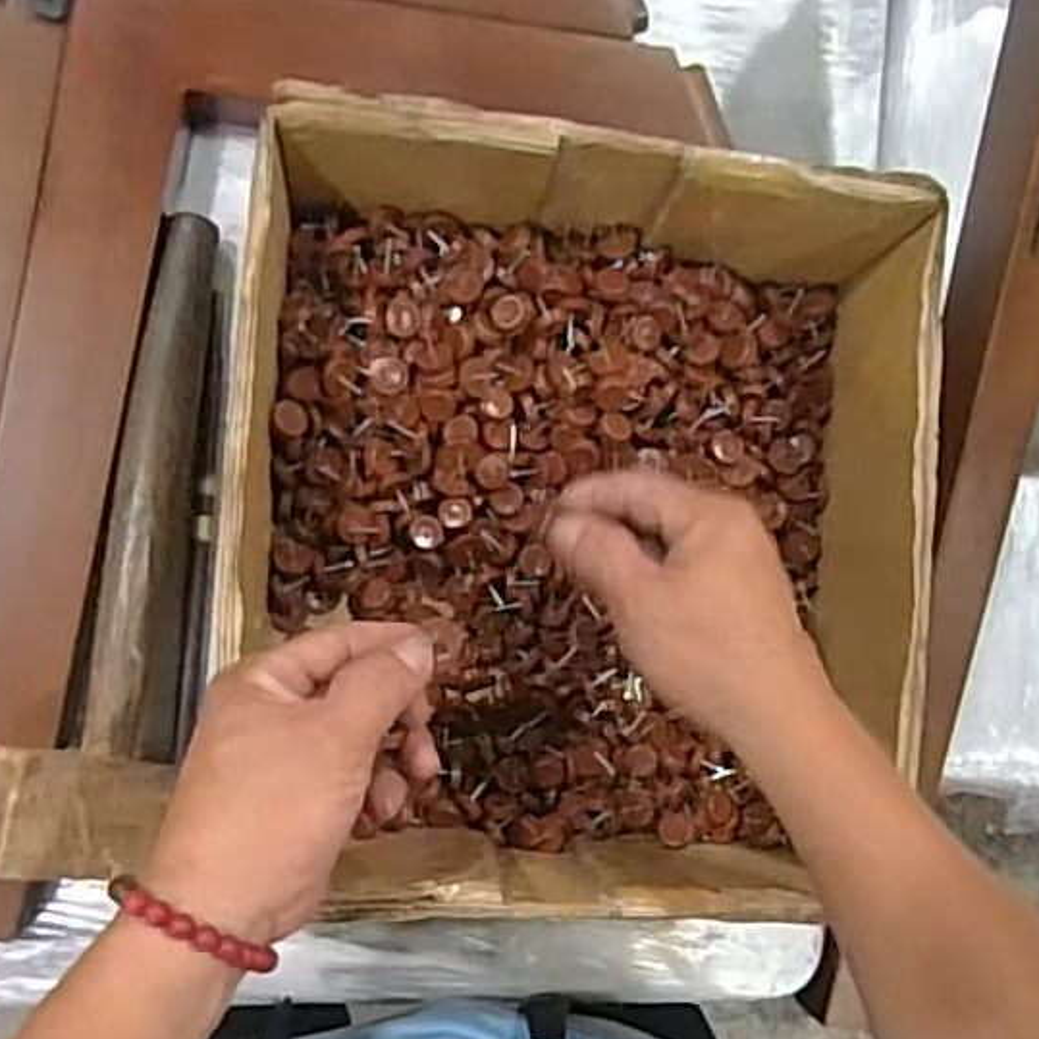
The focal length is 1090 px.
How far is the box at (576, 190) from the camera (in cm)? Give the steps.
Edges: (576, 125), (576, 915)
Physical size ≈ 36.1 cm
Size in pixels = 915 - 125 = 790 px
Distance from the camera = focal length × physical size / size in pixels = 1090 × 36.1 / 790 = 49.8 cm
